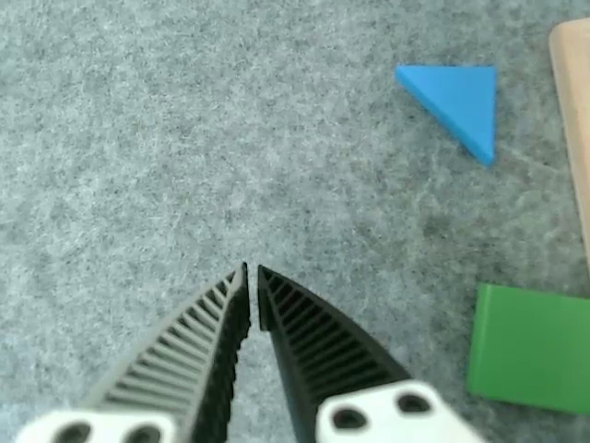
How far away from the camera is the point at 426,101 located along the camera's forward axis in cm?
14.9

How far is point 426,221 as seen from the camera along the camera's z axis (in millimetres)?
150

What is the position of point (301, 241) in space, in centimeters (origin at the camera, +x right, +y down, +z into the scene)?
(0.3, 0.7, 15.7)

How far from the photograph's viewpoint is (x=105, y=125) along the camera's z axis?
179 mm

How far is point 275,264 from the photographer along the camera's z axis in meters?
0.157

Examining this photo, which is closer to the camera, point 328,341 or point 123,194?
point 328,341

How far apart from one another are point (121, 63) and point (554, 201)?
0.181m

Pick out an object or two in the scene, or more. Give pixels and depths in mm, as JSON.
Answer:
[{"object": "blue triangle", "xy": [456, 97], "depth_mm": 146}]

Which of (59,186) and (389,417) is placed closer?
(389,417)

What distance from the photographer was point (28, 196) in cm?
17.9

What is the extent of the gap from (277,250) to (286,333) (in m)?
0.062

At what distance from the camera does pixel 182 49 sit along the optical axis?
179 mm

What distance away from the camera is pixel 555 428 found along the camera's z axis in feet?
0.438

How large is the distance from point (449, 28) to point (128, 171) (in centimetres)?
14.0

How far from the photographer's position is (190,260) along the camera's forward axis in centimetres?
16.3

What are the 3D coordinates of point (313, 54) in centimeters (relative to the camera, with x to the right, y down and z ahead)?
(0.8, -6.8, 16.9)

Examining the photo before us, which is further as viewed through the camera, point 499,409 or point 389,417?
point 499,409

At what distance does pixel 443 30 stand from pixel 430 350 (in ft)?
0.393
